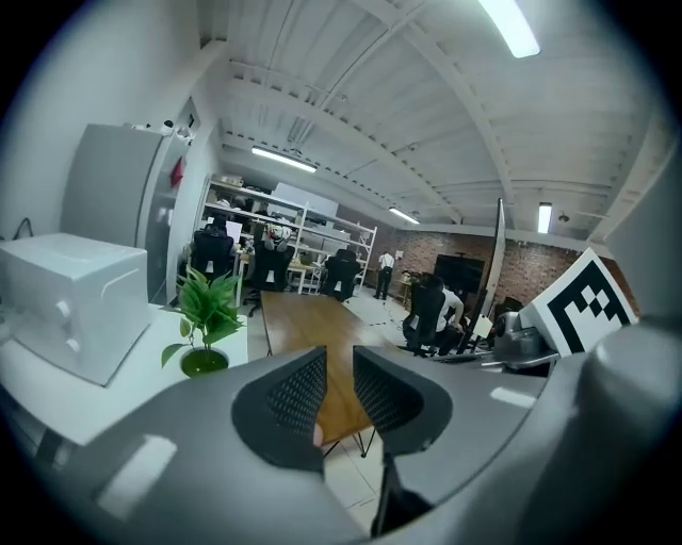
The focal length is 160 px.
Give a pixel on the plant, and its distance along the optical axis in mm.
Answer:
[208, 318], 212 mm

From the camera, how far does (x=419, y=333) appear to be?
1.678 m

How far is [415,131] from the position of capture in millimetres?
1551

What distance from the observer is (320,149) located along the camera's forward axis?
98.43 inches

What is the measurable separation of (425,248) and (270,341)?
4.610 m

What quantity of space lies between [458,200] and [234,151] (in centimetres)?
473.5

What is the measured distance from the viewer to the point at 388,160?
7.234 ft

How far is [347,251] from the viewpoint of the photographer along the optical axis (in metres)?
2.387

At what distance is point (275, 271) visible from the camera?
1.963 meters

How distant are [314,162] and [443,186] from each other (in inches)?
104.93

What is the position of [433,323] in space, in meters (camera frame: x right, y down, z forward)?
(1.025, 0.582, 1.606)

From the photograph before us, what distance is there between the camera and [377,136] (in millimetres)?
1864

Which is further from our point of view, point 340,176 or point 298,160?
point 340,176

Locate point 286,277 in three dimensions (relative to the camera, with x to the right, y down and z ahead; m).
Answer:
(-0.766, 0.087, 2.170)

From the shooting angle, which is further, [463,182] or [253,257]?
[463,182]

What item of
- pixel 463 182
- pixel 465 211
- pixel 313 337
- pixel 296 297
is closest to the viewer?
pixel 313 337

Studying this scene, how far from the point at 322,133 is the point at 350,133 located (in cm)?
52.4

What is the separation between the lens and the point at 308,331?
2.324 feet
